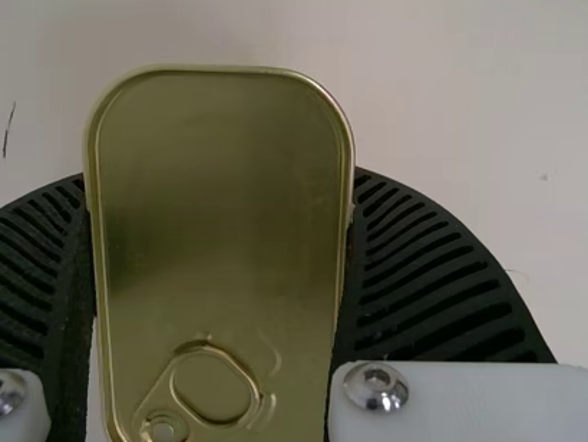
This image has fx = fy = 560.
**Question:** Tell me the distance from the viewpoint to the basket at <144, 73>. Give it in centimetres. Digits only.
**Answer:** not in view

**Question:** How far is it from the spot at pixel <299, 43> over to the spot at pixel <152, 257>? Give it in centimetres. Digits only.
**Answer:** 11.0

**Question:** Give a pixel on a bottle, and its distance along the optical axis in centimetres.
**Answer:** bottle not found

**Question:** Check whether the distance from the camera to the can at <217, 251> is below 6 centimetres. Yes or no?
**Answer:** no

